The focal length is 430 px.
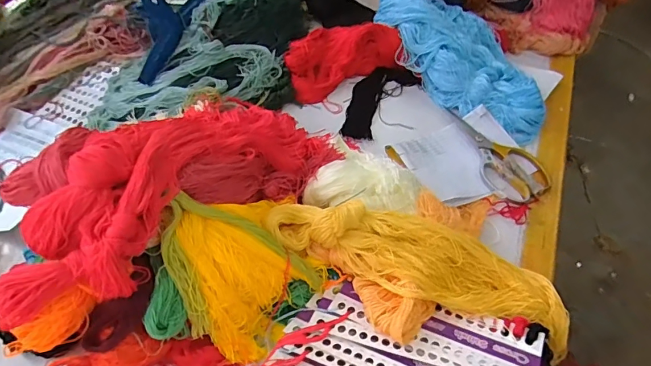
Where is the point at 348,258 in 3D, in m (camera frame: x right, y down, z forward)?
(0.030, 0.097, 0.554)

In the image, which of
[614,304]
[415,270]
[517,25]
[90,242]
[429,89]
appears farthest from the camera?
[614,304]

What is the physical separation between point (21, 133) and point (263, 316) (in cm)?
56.7

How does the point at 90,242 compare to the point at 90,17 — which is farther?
the point at 90,17

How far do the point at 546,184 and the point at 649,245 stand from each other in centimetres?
105.5

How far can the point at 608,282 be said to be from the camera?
4.317ft

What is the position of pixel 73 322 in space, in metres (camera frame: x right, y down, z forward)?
(-0.272, 0.151, 0.468)

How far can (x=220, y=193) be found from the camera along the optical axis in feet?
1.743

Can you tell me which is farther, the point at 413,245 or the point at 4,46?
the point at 4,46

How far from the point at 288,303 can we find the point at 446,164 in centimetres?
34.1

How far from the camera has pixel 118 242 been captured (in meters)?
0.449

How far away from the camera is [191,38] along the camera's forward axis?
2.701 ft

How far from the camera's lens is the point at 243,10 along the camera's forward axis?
84.7 cm

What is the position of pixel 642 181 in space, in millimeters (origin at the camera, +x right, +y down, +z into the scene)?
(1175, -6, 1594)

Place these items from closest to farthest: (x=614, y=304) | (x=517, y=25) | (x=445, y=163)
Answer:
1. (x=445, y=163)
2. (x=517, y=25)
3. (x=614, y=304)

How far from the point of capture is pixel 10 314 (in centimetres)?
43.2

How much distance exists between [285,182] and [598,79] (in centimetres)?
173.7

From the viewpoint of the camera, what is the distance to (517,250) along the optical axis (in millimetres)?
623

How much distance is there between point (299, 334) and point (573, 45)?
30.81 inches

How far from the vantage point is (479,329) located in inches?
20.47

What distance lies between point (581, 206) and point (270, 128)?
4.210ft

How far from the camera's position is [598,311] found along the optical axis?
49.79 inches

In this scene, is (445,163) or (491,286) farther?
(445,163)
